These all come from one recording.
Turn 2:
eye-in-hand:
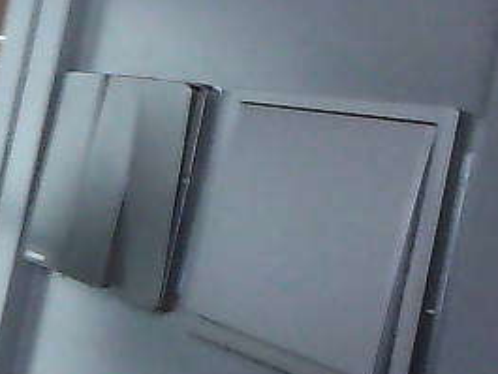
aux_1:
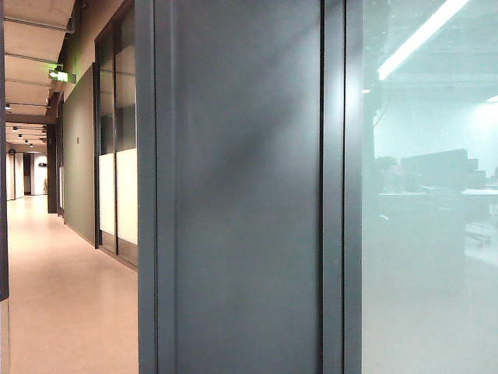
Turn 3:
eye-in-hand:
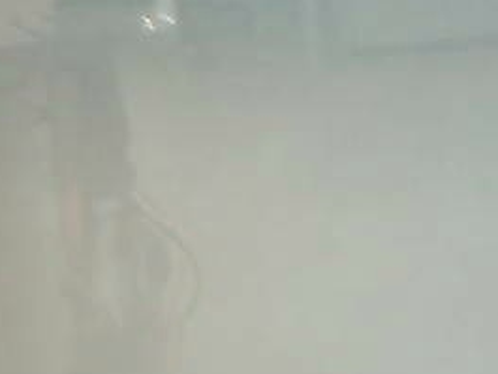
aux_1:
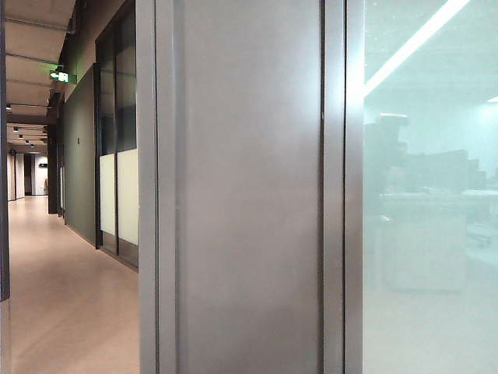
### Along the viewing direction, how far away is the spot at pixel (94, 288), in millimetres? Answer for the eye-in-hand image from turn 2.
~344 mm.

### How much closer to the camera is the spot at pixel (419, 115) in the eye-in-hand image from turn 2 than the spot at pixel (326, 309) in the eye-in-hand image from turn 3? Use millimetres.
117 mm.

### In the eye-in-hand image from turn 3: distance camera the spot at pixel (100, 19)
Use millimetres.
~312 mm.

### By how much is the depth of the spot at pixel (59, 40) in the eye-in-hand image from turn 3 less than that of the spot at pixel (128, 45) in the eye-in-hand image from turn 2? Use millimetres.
48 mm.

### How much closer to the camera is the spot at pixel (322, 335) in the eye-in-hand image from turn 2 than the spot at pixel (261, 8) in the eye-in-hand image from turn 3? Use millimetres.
53 mm.

